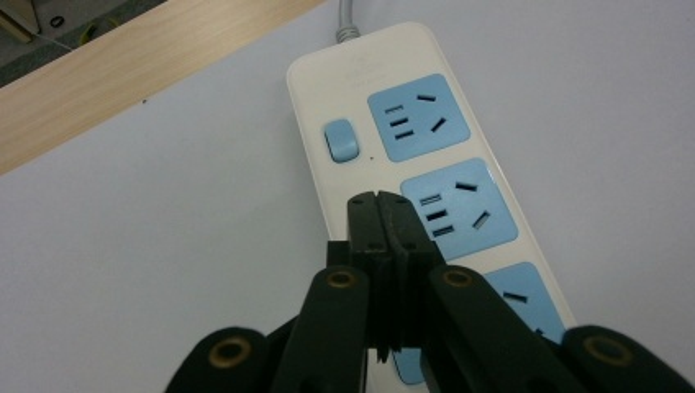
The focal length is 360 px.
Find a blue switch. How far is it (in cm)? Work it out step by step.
Position in the image: (343, 148)
Edge pixels: (329, 144), (354, 137)
Size in the image = sqrt((354 - 329)**2 + (144 - 137)**2) = 26 px
Real size ~ 1.1 cm
Depth = focal length * real size / size in the image = 360 * 1.1 / 26 = 15.2 cm
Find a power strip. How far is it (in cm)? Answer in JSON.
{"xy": [394, 140], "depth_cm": 14.4}
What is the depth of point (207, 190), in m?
0.182
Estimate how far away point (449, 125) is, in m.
0.143
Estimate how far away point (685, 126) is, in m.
0.162
